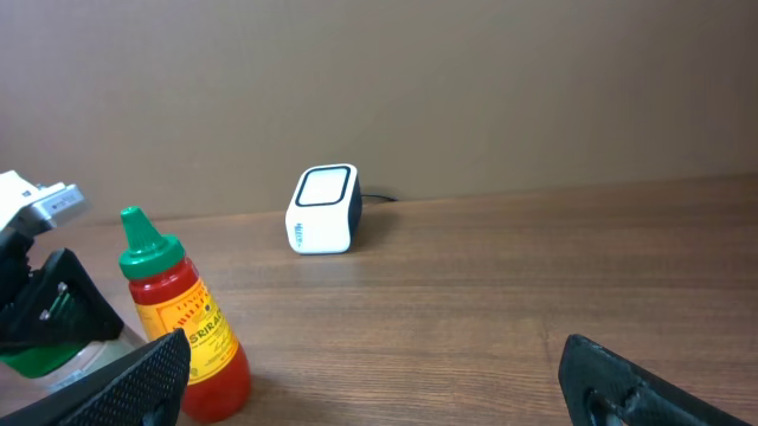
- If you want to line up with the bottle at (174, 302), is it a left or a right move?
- The answer is left.
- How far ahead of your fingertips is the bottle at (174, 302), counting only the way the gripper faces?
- Approximately 141 mm.
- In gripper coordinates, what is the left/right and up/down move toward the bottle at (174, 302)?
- Go 139 mm left and 95 mm down.
